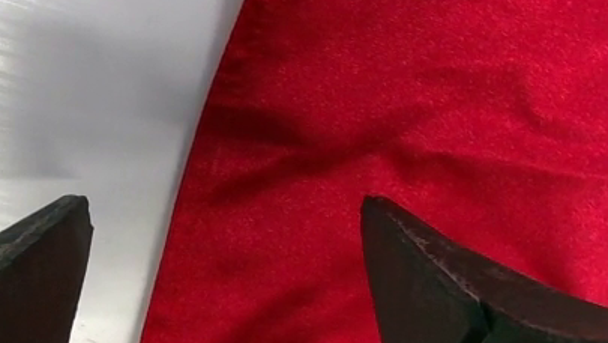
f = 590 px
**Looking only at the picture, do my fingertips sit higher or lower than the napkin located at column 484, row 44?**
lower

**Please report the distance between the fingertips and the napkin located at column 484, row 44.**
~0.087 metres

